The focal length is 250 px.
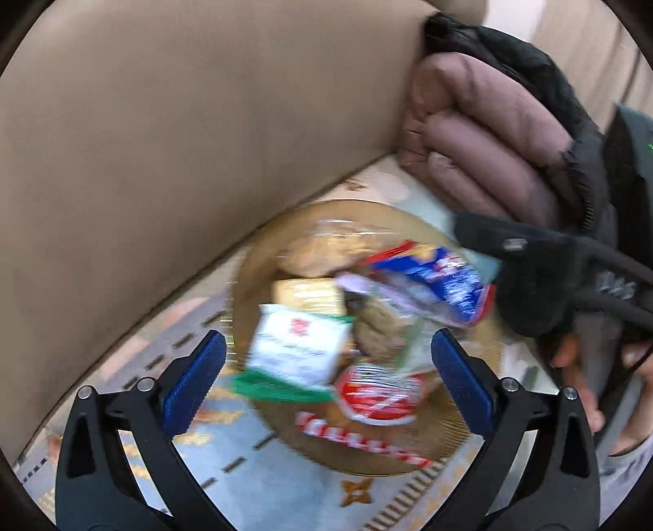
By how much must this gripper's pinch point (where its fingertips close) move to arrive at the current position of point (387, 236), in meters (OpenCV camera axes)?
(0.055, -0.059, 0.090)

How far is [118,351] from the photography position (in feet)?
0.618

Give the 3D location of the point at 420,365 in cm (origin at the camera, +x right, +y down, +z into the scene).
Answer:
(7.3, 7.8, 17.3)

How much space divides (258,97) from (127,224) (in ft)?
0.475

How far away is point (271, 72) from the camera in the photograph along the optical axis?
0.159 metres

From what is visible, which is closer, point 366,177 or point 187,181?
point 187,181

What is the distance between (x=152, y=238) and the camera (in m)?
0.176

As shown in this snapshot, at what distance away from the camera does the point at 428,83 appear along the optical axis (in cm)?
30.3

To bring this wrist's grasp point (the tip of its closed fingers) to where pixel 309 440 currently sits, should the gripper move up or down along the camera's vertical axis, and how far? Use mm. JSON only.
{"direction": "down", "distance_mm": 88}

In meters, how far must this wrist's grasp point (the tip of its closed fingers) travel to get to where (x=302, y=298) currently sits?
0.066

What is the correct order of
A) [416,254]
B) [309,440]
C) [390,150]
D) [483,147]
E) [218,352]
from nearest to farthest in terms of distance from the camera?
[218,352] → [309,440] → [416,254] → [483,147] → [390,150]

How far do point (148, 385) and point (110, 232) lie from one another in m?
0.145

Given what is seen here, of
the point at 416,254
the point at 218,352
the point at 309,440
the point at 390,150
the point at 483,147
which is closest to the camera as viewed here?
the point at 218,352

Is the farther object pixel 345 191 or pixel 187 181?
pixel 345 191

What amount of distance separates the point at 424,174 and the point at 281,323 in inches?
14.82

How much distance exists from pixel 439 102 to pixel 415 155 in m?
0.114

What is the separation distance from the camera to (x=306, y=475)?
0.176 metres

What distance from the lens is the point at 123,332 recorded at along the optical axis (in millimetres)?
197

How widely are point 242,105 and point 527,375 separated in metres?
0.507

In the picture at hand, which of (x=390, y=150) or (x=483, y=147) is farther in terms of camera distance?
(x=390, y=150)

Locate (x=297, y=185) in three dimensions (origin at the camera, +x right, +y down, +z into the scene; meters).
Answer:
(-0.033, -0.093, 0.290)

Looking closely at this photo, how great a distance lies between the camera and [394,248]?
21.4cm

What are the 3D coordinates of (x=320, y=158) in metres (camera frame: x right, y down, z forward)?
(-0.006, -0.128, 0.291)

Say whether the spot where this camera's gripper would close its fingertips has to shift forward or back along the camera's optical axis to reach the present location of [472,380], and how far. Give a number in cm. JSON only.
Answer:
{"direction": "back", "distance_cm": 6.2}

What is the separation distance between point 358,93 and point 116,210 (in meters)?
0.282

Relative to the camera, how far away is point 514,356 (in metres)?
0.294

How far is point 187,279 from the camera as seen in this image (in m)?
0.245
